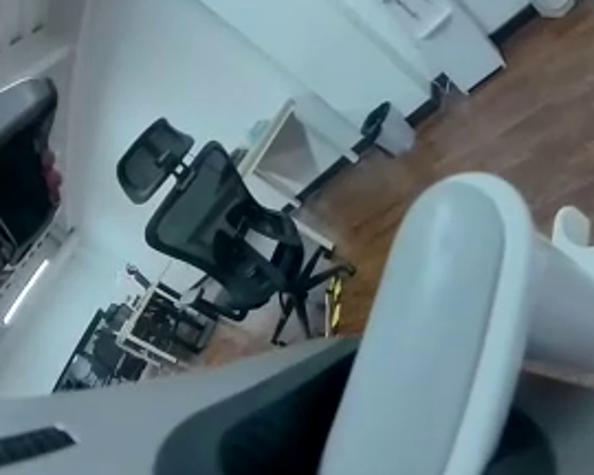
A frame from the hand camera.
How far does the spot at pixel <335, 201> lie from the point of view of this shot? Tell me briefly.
Roughly 2.58 m.
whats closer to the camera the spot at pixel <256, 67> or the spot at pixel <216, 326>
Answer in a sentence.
The spot at pixel <256, 67> is nearer.
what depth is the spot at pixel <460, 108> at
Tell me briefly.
Depth: 1.63 m.
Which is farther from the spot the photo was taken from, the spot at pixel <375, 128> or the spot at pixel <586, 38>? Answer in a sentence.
The spot at pixel <375, 128> sits farther back.
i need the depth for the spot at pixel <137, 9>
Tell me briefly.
2.11 m, roughly.
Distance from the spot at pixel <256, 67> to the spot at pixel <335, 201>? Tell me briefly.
Just about 1.19 m.
